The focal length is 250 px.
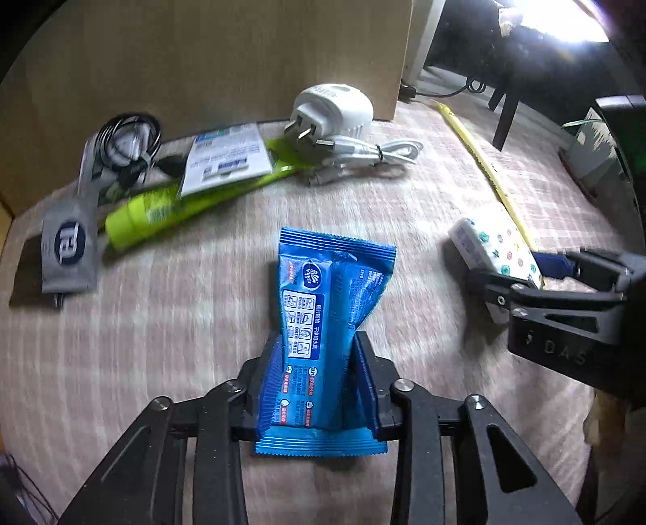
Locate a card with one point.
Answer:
[224, 162]

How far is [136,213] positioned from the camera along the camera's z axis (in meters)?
0.133

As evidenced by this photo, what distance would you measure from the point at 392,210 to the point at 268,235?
88 millimetres

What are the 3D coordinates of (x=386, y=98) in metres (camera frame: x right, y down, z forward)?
(0.069, -0.177, 0.203)

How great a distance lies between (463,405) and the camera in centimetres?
6.5

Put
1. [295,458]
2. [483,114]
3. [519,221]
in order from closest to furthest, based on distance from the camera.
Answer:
1. [295,458]
2. [519,221]
3. [483,114]

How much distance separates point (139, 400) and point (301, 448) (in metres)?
0.103

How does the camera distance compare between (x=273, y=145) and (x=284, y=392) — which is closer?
(x=284, y=392)

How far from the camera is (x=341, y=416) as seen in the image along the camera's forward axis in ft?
0.338

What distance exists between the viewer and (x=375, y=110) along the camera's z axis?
0.703 ft

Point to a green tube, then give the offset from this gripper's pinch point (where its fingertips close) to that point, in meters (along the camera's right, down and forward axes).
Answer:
(162, 210), offset (-0.106, -0.076, 0.009)

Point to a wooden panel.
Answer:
[202, 61]

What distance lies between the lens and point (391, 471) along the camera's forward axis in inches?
4.08

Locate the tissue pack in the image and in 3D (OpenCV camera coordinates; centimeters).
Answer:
(501, 250), at (11.8, -1.3, 12.9)

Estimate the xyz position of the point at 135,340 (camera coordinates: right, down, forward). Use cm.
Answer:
(-11.7, 4.4, 12.2)

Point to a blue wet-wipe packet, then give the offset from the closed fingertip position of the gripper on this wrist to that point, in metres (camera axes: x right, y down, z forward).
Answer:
[323,307], offset (0.003, -0.017, -0.009)

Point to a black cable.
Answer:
[125,133]

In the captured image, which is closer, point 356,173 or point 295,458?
point 295,458

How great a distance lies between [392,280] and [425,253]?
0.034 meters

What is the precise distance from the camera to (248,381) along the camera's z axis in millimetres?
79

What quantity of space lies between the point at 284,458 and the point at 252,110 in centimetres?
28.3

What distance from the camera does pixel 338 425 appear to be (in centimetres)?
10.2

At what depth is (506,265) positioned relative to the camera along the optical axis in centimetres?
12.5
